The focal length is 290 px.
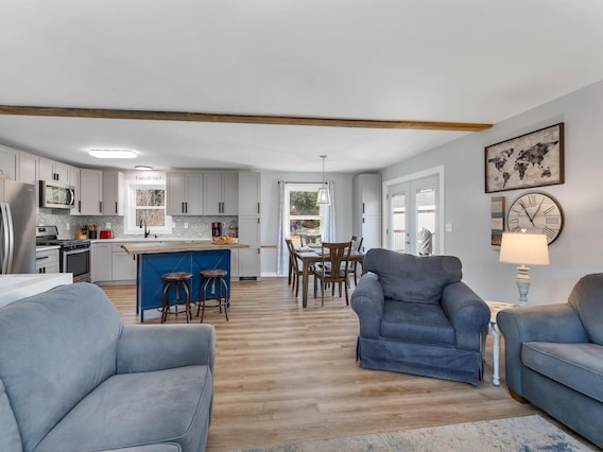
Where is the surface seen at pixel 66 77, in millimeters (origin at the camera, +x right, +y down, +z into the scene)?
(-1883, -1184, 2242)

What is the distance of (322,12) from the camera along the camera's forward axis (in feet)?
5.28

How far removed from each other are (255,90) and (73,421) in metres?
2.48

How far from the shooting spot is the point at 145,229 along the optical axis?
6011 millimetres

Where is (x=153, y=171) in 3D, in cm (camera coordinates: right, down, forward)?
(-315, -116, 604)

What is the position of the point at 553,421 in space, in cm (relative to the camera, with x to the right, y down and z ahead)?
(159, 124, 191)

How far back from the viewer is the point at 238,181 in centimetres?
612

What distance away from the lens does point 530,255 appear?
96.8 inches

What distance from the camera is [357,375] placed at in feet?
7.89

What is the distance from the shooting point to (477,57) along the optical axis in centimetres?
212

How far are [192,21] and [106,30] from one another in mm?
545

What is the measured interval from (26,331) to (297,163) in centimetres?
489

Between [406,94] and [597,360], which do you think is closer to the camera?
[597,360]

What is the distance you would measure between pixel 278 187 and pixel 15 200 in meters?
4.37

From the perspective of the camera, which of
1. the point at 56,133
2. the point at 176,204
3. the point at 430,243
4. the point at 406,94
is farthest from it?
the point at 176,204

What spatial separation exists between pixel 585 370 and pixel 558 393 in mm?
254

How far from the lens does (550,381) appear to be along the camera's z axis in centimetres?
188

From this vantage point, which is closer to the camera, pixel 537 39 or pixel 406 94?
pixel 537 39

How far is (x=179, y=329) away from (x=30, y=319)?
2.30 feet

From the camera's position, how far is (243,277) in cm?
604

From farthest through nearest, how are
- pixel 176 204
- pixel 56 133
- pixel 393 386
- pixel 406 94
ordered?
pixel 176 204
pixel 56 133
pixel 406 94
pixel 393 386

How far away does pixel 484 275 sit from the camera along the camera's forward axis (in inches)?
146

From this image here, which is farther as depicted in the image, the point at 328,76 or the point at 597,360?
the point at 328,76
